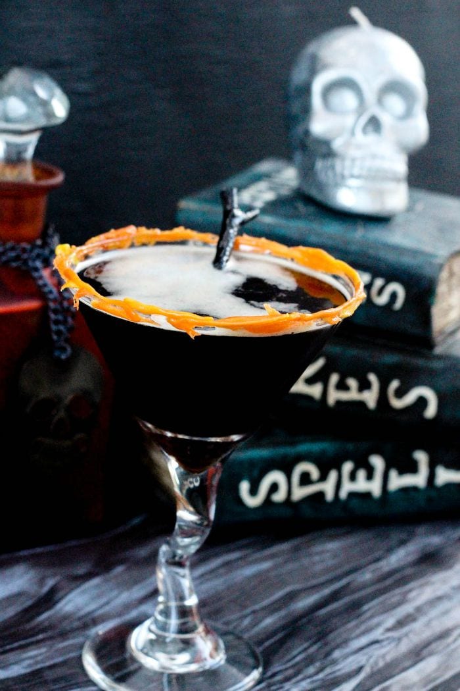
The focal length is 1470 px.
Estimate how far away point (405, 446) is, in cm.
62.4
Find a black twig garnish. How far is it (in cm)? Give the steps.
Pixel: (230, 225)
Edges: (220, 268), (237, 190)
Size in the image = sqrt((237 - 220)**2 + (268 - 190)**2) = 80 px
True size ~ 2.8 cm
Distance = focal length * true size / size in the image = 1470 * 2.8 / 80 = 51.5 cm
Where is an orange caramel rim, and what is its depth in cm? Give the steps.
Pixel: (192, 319)
Edges: (56, 266), (363, 297)
Size in the image = sqrt((363 - 56)**2 + (297 - 266)**2) = 309 px
True size ~ 10.2 cm
Distance = focal length * true size / size in the image = 1470 * 10.2 / 309 = 48.5 cm
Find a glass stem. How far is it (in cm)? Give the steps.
Pixel: (175, 579)
Edges: (172, 670), (195, 438)
Size in the image = sqrt((195 - 172)**2 + (670 - 438)**2) = 233 px
True size ~ 8.6 cm
Distance = focal length * true size / size in the image = 1470 * 8.6 / 233 = 54.3 cm
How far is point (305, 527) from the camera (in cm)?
62.6
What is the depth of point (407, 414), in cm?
61.6
